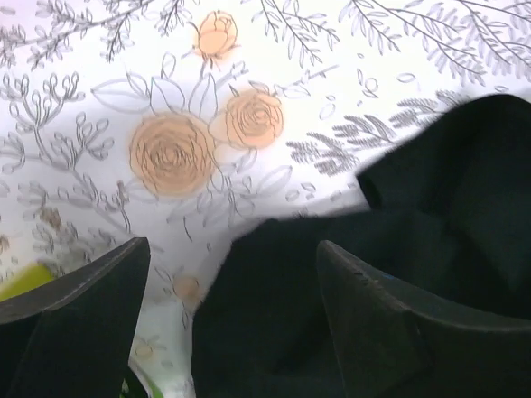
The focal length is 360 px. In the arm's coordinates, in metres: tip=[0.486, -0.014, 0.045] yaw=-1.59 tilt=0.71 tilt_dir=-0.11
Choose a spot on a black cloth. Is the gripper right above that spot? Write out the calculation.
Black cloth: pixel (314, 328)
Where the gripper would land: (228, 234)
Offset right in the image ~ 0.040 m
Offset up in the image ~ -0.043 m
Image right, in the arm's axes = (cos(yaw), sin(yaw)) = (cos(-1.59), sin(-1.59)) = (-0.019, -1.000)
Image up, in the arm's axes = (-sin(yaw), cos(yaw)) = (1.000, -0.019)
Move = offset right * image right + offset up * image up = 0.040 * (-0.019, -1.000) + (-0.043) * (1.000, -0.019) = (-0.044, -0.039) m
Target = tip + move = (0.486, -0.014) + (-0.044, -0.039) = (0.442, -0.053) m
Length of the move = sqrt((-0.044)**2 + (-0.039)**2) = 0.059 m
Lined up (within 0.02 m)? 0.059 >= 0.02, so no
